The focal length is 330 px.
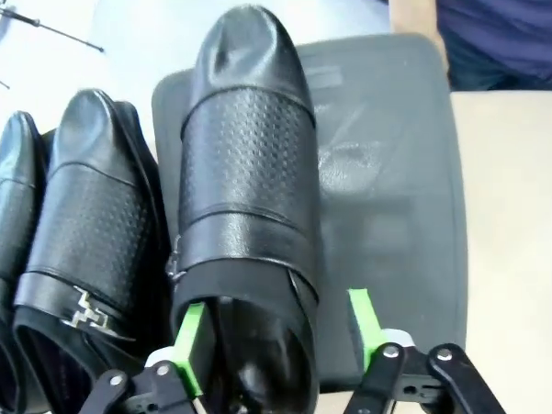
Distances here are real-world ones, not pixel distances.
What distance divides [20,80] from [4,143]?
206.2 centimetres

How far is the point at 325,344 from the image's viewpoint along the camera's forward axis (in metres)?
0.223

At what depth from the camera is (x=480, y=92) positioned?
0.977 feet

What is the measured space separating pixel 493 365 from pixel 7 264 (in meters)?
0.438

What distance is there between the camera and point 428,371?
3.45 inches

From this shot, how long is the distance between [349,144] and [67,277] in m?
0.193

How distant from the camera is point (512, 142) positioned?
0.282 m

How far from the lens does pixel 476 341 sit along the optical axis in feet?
0.853

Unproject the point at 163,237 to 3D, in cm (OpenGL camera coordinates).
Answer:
(-8.2, -2.2, -23.3)

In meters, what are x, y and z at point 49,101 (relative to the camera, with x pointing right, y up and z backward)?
(-1.368, 0.652, -1.619)

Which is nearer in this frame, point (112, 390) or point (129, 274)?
point (112, 390)

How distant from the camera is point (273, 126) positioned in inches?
6.45

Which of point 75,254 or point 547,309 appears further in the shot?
point 547,309

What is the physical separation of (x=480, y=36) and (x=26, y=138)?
1.543 ft

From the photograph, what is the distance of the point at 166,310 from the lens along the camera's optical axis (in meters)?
0.230

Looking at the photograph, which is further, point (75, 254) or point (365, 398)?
point (75, 254)

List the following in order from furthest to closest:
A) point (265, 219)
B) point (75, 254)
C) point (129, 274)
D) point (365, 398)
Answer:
point (129, 274) > point (75, 254) > point (265, 219) > point (365, 398)

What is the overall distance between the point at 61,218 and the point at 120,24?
194.8 cm

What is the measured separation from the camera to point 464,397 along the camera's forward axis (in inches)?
2.82

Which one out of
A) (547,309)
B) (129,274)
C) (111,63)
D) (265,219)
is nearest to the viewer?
(265,219)

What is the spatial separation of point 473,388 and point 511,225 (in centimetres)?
26.5

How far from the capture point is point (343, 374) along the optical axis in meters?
0.222

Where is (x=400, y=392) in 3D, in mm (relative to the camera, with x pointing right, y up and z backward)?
(39, -58, -88)
